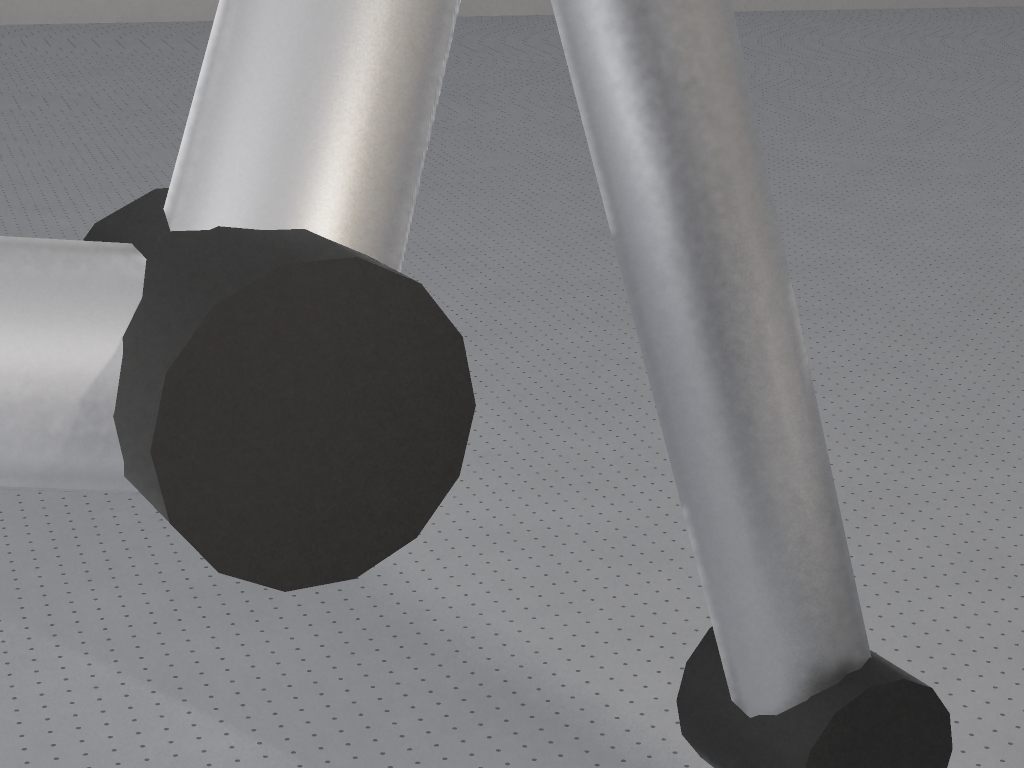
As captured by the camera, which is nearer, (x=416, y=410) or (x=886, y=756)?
(x=416, y=410)

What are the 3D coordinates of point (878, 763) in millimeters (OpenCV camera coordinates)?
(98, 102, 493)

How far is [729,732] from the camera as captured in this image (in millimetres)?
507

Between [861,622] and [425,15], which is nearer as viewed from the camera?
[425,15]

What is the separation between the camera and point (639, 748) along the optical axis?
71.3cm

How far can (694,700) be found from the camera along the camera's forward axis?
522 millimetres

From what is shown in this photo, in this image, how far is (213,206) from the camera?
0.290 metres

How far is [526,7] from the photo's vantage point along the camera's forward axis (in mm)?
3032

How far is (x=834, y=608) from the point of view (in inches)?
18.96

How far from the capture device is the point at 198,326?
0.263 meters

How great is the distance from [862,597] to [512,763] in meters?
0.227

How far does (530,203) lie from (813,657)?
1.191m

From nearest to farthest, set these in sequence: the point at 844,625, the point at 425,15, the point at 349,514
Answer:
the point at 349,514 → the point at 425,15 → the point at 844,625

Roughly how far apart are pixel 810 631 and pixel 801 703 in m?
0.022

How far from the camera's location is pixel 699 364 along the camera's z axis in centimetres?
44.5

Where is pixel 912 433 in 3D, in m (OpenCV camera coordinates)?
(0.234, 0.029, 1.074)

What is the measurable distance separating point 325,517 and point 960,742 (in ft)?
1.643

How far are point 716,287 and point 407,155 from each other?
0.146m

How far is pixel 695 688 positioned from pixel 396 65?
0.269 m

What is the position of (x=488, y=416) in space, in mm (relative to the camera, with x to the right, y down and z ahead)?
(-14, 19, 1086)

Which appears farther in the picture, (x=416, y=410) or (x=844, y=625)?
(x=844, y=625)

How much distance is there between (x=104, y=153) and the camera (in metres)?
1.828

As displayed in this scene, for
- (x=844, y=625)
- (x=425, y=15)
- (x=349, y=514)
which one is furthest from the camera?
(x=844, y=625)
